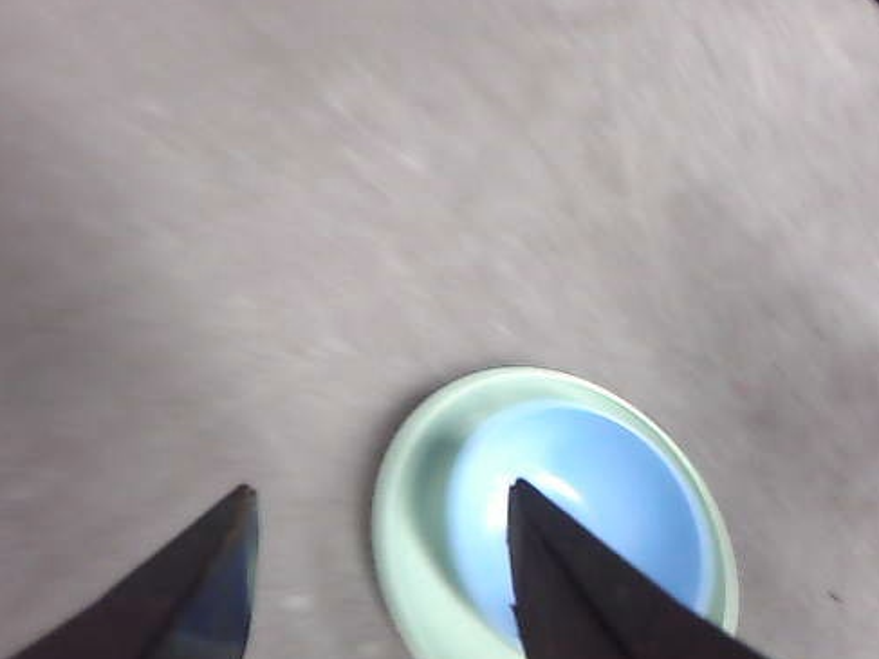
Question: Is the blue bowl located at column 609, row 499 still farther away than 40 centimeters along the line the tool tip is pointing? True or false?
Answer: false

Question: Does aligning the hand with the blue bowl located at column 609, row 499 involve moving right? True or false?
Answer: true

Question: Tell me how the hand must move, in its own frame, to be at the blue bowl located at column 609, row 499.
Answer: 12.4 centimeters right, then 18.9 centimeters down, then 28.8 centimeters forward

